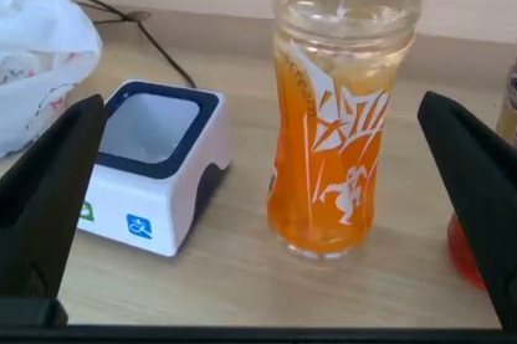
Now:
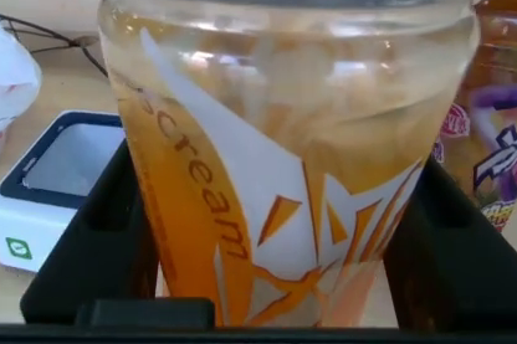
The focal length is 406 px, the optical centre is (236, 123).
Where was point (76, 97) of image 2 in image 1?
[128, 70]
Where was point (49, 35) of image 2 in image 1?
[103, 8]
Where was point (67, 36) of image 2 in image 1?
[121, 10]
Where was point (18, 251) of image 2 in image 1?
[82, 212]
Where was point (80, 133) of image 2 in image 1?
[142, 103]
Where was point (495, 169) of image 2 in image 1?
out of view
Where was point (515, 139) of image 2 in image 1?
out of view
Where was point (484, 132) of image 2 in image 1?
out of view
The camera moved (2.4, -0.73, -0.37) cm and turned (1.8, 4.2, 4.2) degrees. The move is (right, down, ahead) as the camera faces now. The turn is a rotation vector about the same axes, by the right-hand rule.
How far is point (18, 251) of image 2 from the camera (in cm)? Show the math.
In image 1: (82, 212)
Lens distortion: small
With the camera's turn undone = (82, 212) rotated by (-1.8, -4.2, -4.2) degrees = (53, 241)
Shift in x = 53 - 18 = 35 px
Pixels from centre = 53 - 236 = -183 px
Depth = (focal length · move right - pixels from centre · move ahead) / shift = (406 · 2.4 - (-183) · (-0.37)) / 35 = (974.4 - 67.71) / 35 = 906.69 / 35 = 25.9 cm
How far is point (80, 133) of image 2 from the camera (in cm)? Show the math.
In image 1: (142, 103)
Lens distortion: small
With the camera's turn undone = (142, 103) rotated by (-1.8, -4.2, -4.2) degrees = (109, 124)
Shift in x = 109 - 80 = 29 px
Pixels from centre = 109 - 236 = -127 px
Depth = (focal length · move right - pixels from centre · move ahead) / shift = (406 · 2.4 - (-127) · (-0.37)) / 29 = (974.4 - 46.99) / 29 = 927.41 / 29 = 32.0 cm
